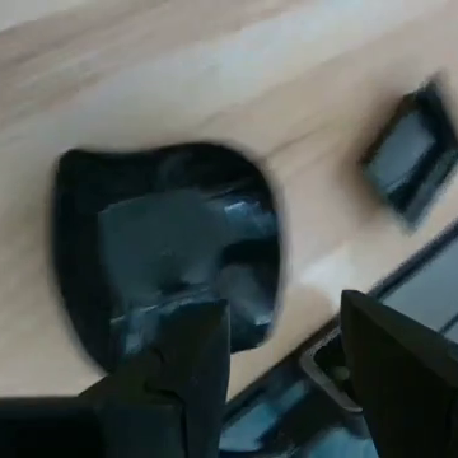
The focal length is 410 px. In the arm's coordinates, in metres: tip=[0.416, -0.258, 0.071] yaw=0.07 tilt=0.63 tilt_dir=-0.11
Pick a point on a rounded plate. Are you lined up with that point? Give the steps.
Rounded plate: pixel (172, 255)
Spot straight below the gripper: (204, 247)
Gap right in the image ≈ -0.011 m
Gap up in the image ≈ 0.001 m
Image right, in the arm's axes = (cos(yaw), sin(yaw)) = (cos(0.07), sin(0.07)) = (0.998, 0.070)
Image up, in the arm's axes = (-sin(yaw), cos(yaw)) = (-0.070, 0.998)
Move = gap right · image right + gap up · image up = -0.011 · (0.998, 0.070) + 0.001 · (-0.070, 0.998) = (-0.011, 0.000) m
Target = tip + move = (0.416, -0.258) + (-0.011, 0.000) = (0.405, -0.258) m
Length of the move = √((-0.011)² + 0.000²) = 0.011 m
Lined up (within 0.02 m)? 0.011 < 0.02, so yes
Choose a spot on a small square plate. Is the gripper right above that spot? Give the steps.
Small square plate: pixel (412, 152)
Spot straight below the gripper: (204, 247)
Gap right in the image ≈ 0.131 m
Gap up in the image ≈ 0.010 m
Image right, in the arm's axes = (cos(yaw), sin(yaw)) = (cos(0.07), sin(0.07)) = (0.998, 0.070)
Image up, in the arm's axes = (-sin(yaw), cos(yaw)) = (-0.070, 0.998)
Move = gap right · image right + gap up · image up = 0.131 · (0.998, 0.070) + 0.010 · (-0.070, 0.998) = (0.130, 0.019) m
Target = tip + move = (0.416, -0.258) + (0.130, 0.019) = (0.546, -0.239) m
Length of the move = √(0.130² + 0.019²) = 0.131 m
Lined up (within 0.02 m)? 0.131 ≥ 0.02, so no
